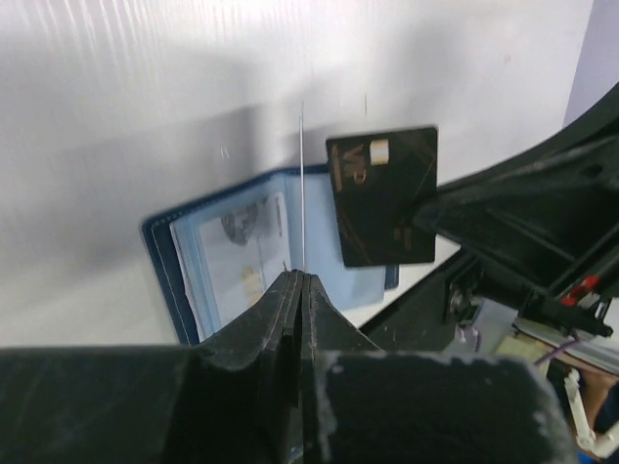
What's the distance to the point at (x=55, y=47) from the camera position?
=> About 13.4 centimeters.
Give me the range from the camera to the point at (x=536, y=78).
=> Estimated at 47.1 centimeters.
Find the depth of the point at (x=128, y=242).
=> Its depth is about 17.3 centimeters.
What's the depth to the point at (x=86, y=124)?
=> It's 14.8 centimeters away.
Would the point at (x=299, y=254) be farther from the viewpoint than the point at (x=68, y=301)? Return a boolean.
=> True
